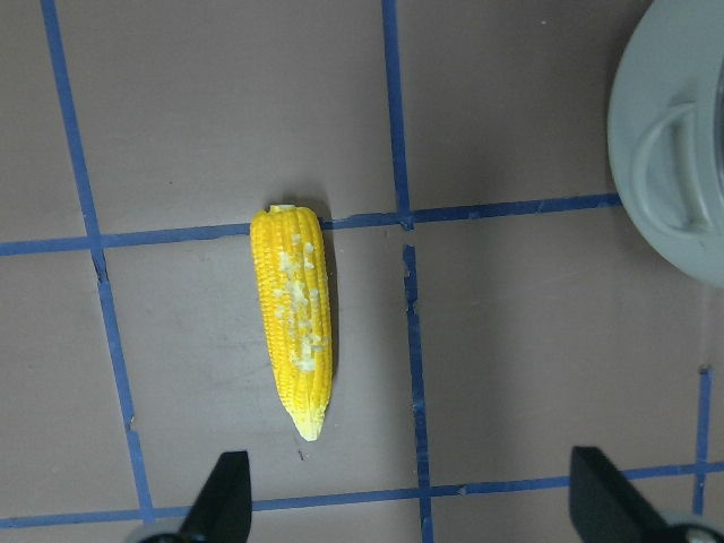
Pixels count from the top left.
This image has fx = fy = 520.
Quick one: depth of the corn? 14.2 in
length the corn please 7.3 in
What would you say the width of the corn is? 1.9 in
